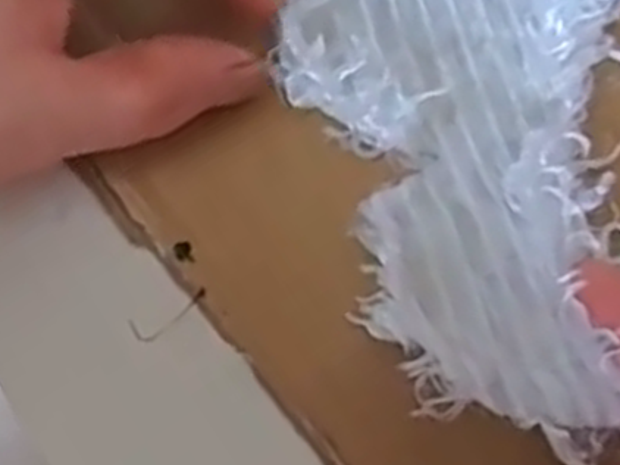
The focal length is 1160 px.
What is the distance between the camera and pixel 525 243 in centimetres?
25.1

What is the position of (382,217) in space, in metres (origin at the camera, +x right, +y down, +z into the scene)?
(0.016, -0.003, 0.252)

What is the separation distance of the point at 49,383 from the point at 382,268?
0.313 m

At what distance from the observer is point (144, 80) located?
0.809 feet

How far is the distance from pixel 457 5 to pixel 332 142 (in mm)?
49

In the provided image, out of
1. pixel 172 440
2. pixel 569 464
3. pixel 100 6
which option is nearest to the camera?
pixel 569 464

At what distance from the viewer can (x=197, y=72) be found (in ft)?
0.828

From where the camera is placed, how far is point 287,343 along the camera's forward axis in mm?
248

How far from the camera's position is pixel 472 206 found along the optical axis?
0.257m

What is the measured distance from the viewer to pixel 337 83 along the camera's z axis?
264mm

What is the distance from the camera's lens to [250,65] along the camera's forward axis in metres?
0.262

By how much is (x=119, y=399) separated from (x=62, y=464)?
38 mm

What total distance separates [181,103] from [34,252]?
0.287 metres

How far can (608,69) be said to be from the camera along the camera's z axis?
268 mm

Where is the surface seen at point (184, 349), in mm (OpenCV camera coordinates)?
(-57, 53, 528)

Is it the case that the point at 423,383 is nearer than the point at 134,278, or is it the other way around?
the point at 423,383

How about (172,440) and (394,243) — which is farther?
(172,440)

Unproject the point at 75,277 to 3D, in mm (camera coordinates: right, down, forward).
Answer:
(-106, 20, 525)

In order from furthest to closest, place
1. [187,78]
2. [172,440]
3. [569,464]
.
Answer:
[172,440]
[187,78]
[569,464]

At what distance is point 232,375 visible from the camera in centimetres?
52.7

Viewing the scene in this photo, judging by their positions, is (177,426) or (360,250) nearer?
(360,250)

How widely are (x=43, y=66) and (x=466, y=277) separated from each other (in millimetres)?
98
